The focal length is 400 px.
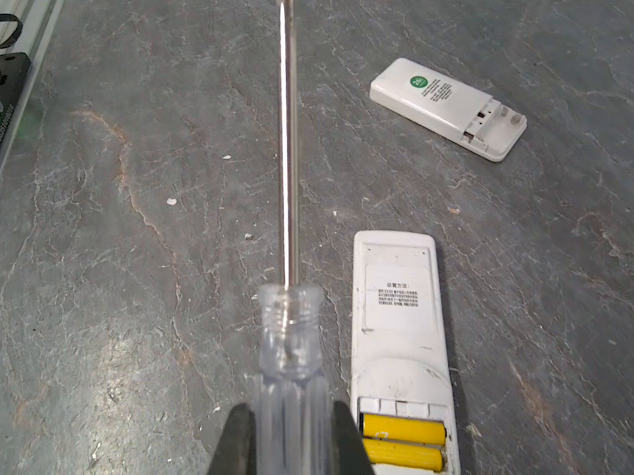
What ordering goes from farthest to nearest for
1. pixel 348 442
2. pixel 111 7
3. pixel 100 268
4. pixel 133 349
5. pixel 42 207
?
pixel 111 7 > pixel 42 207 > pixel 100 268 > pixel 133 349 > pixel 348 442

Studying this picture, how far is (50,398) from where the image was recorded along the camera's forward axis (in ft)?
0.807

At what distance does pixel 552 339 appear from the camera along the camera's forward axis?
0.267m

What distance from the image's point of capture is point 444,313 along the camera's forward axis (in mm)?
276

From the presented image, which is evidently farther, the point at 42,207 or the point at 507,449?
the point at 42,207

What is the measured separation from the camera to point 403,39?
42.4 centimetres

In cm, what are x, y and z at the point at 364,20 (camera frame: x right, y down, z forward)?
(5.2, -23.1, 44.2)

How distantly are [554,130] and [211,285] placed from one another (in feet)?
1.023

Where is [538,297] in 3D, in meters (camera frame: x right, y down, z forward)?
(0.146, 0.035, 0.281)

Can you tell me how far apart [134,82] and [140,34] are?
0.085 metres

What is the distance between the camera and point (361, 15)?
1.470ft

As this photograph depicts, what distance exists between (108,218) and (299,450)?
284mm

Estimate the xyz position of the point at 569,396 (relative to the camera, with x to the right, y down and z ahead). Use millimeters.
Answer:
(145, 85, 251)

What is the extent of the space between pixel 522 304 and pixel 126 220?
293 millimetres

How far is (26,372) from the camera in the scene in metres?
0.254

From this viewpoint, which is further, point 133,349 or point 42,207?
point 42,207

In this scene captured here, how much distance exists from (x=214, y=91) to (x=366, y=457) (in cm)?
36.7

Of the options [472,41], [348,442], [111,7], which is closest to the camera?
[348,442]

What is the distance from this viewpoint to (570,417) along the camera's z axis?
0.245 m

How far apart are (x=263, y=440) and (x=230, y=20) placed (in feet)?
1.520

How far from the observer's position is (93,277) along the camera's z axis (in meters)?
0.286

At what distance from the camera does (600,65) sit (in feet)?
1.305

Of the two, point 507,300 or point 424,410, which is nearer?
point 424,410
